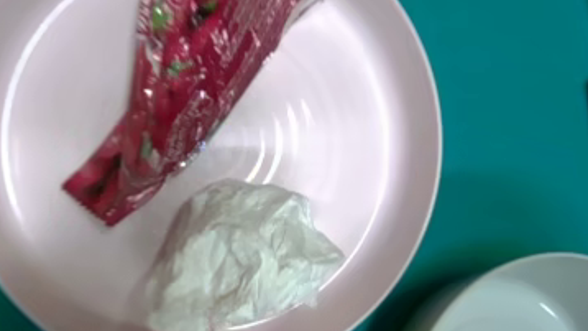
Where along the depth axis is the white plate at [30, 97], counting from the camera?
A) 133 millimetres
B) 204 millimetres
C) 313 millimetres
B

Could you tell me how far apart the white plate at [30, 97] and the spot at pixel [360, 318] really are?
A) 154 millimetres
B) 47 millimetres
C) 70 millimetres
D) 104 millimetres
A

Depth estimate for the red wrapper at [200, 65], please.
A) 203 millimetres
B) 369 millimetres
A

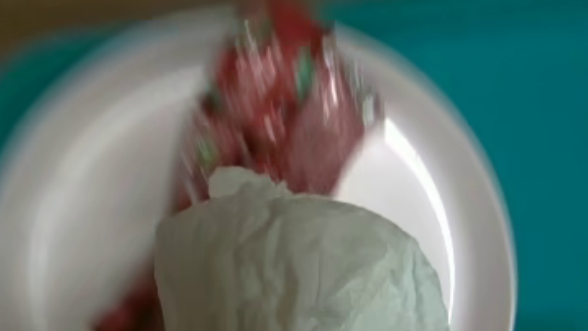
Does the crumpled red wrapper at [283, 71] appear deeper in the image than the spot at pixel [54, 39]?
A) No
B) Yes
A

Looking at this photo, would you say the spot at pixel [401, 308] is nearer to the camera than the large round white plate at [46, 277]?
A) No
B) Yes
B

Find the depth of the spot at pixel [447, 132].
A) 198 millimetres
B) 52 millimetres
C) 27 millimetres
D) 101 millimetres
A

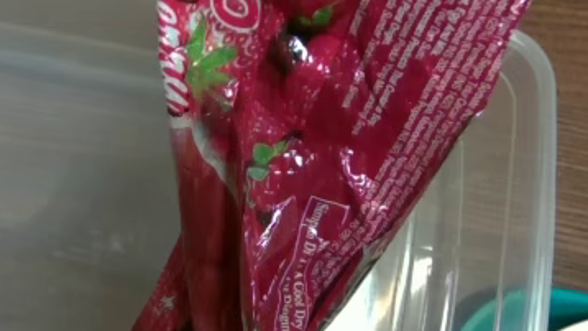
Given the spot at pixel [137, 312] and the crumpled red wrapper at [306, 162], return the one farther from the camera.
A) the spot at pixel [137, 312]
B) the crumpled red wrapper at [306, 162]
A

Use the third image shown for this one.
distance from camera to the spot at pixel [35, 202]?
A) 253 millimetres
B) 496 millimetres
A

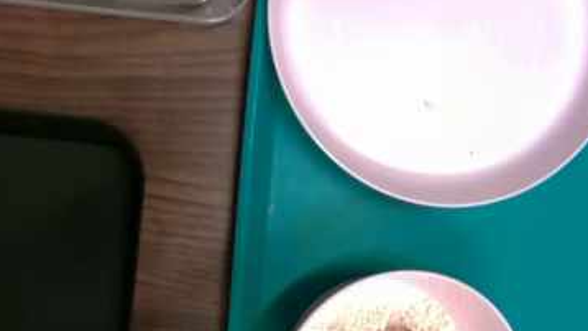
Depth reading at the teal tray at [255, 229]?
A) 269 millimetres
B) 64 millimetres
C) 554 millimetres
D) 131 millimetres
A

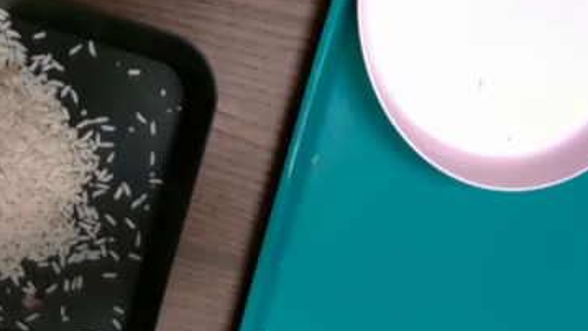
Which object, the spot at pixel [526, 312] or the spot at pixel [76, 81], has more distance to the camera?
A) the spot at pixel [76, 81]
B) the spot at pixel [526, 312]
B

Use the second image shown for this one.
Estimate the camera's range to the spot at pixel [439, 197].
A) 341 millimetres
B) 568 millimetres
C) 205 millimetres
C

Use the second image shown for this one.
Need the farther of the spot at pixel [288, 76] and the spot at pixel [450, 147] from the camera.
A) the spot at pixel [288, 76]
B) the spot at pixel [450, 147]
B

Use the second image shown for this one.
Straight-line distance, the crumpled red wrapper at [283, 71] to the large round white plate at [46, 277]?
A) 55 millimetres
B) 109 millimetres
B

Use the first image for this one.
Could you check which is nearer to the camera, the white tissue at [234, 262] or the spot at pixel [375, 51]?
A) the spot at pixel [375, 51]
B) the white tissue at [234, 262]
B

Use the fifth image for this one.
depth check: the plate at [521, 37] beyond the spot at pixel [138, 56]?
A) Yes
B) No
A

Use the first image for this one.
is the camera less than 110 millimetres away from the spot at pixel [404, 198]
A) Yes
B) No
B

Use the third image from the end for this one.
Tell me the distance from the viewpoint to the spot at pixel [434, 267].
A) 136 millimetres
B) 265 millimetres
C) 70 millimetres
B

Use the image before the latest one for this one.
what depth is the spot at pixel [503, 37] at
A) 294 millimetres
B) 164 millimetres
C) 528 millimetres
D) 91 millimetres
A

